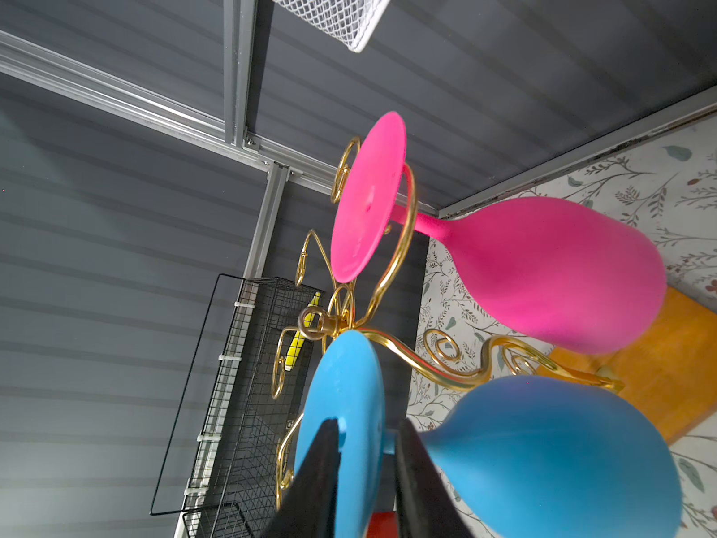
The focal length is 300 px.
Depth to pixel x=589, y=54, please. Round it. Depth: 0.31 m.
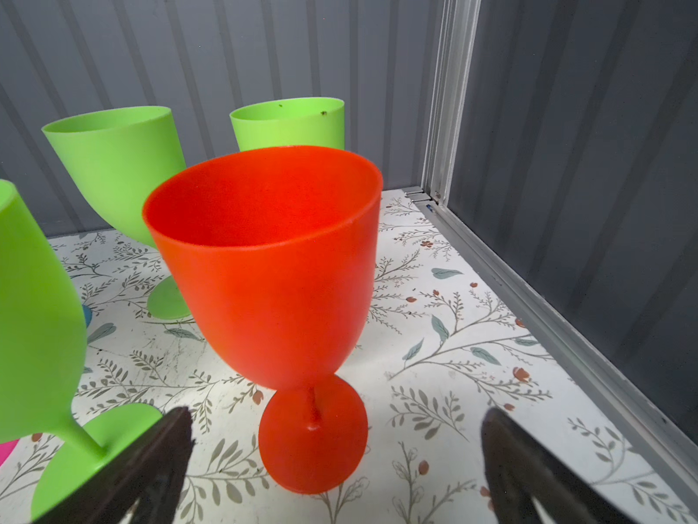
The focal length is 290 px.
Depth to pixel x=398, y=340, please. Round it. Depth: 0.26 m.
